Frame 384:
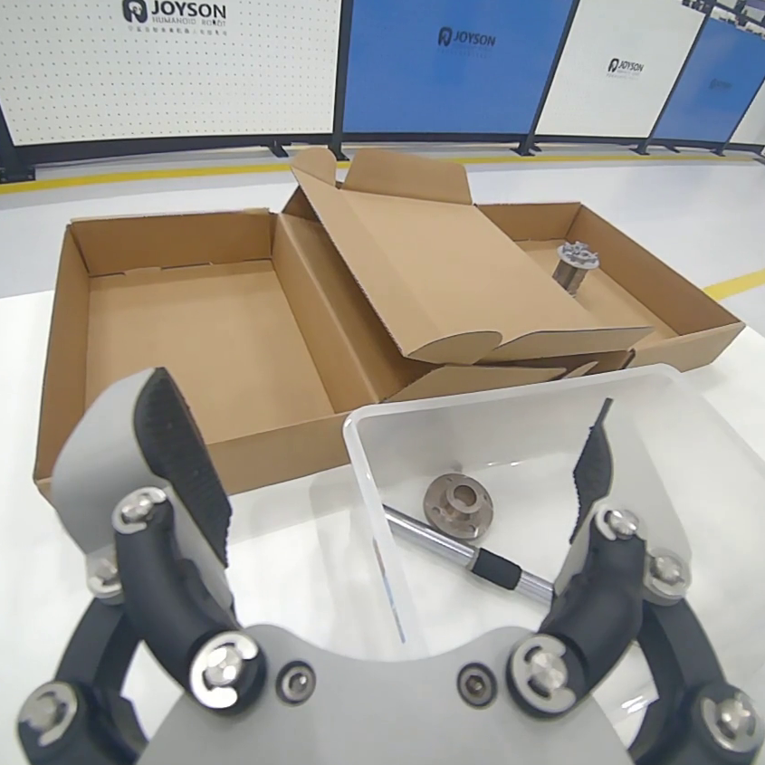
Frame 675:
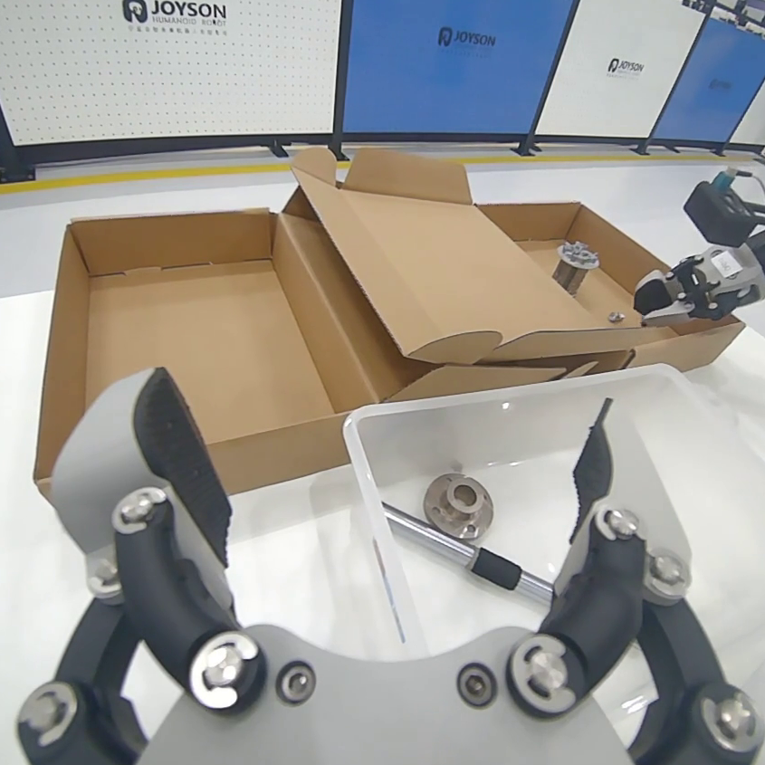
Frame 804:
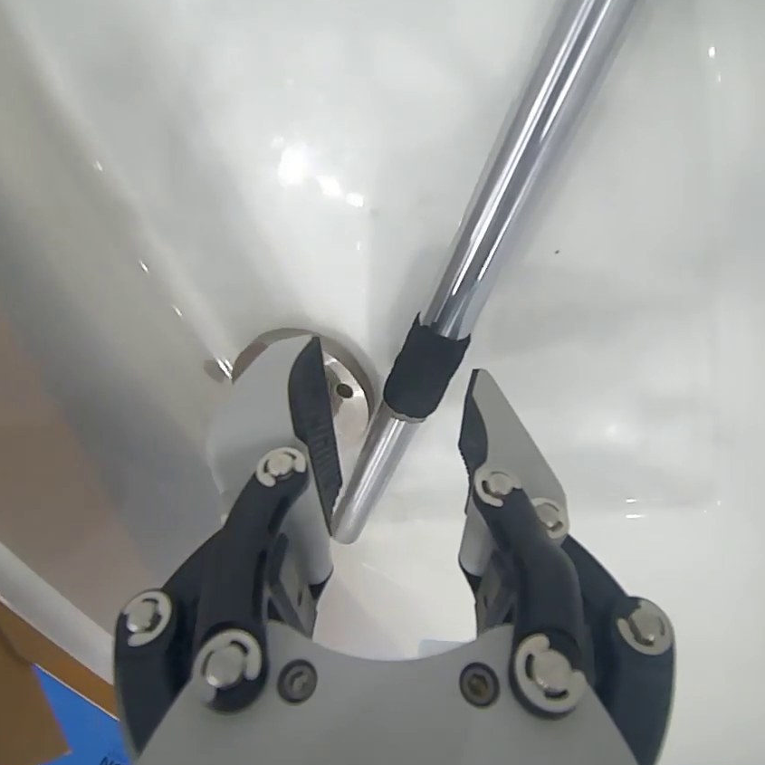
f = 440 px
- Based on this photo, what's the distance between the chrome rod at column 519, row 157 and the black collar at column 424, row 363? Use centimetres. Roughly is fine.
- About 6 centimetres.
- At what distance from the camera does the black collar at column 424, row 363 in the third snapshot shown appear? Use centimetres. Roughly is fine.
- The camera is 13 centimetres from the black collar at column 424, row 363 in the third snapshot shown.
